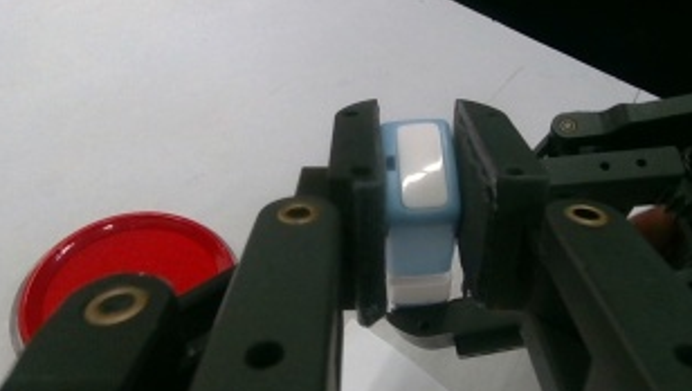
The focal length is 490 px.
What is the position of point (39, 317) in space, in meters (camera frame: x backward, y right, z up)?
(-0.180, -0.108, -0.043)

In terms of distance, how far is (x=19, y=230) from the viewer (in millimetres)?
218

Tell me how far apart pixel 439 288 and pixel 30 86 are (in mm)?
263

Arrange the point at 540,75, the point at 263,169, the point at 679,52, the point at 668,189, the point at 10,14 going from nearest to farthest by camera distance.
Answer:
the point at 668,189
the point at 263,169
the point at 10,14
the point at 540,75
the point at 679,52

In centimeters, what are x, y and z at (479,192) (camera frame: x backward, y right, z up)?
(-8.8, 2.5, 0.1)

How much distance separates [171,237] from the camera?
212 millimetres

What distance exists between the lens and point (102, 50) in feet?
1.023

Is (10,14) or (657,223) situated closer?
(657,223)

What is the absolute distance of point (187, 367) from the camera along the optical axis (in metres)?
0.068

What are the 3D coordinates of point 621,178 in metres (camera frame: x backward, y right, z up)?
(-0.134, 0.079, 0.005)

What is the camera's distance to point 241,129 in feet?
0.937

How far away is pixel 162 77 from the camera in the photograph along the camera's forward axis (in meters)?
0.304

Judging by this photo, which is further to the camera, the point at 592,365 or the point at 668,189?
the point at 668,189

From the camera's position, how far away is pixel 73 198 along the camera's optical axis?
9.19 inches

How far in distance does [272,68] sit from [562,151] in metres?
0.228

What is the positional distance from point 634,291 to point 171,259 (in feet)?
0.595

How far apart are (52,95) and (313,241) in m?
0.264

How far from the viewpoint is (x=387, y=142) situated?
4.22 inches

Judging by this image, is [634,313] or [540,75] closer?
[634,313]

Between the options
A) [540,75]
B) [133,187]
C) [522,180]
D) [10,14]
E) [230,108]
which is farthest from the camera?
[540,75]

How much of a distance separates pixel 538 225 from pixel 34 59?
1.024ft

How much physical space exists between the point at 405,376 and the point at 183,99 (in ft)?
0.659

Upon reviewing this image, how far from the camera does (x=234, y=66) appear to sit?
32.6cm
